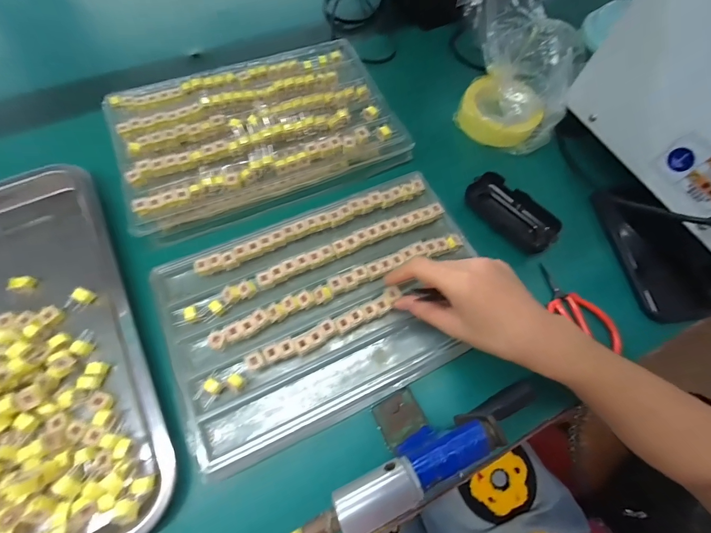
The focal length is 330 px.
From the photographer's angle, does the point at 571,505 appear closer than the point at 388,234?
No

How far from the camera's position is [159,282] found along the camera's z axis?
13.35 inches

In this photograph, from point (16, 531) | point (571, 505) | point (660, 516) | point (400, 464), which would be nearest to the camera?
point (400, 464)

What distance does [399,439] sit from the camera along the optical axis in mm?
296

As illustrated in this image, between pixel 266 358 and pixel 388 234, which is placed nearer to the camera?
pixel 266 358

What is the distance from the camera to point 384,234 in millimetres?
367

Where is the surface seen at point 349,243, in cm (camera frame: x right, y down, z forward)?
(-0.6, -2.4, 35.6)

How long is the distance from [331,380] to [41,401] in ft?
0.81

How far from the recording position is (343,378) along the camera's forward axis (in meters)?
0.32

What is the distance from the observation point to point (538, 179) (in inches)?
18.43

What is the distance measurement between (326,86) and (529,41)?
264 millimetres

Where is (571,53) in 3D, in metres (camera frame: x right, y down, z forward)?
(0.293, -0.289, 0.452)

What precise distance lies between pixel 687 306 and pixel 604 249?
0.377 ft

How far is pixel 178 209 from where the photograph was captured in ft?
1.15

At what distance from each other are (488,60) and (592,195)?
23.5 cm

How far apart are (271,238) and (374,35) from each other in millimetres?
436

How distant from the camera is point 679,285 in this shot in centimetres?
39.5

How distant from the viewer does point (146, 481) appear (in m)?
0.27

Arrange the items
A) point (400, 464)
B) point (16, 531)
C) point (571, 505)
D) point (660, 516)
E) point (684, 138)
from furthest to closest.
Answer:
point (660, 516), point (571, 505), point (684, 138), point (16, 531), point (400, 464)

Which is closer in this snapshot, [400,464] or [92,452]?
[400,464]

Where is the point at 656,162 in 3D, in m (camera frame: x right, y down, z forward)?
(0.334, -0.116, 0.369)

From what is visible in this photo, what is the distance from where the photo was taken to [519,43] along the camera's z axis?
434 millimetres

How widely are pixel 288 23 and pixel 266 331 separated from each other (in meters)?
0.68
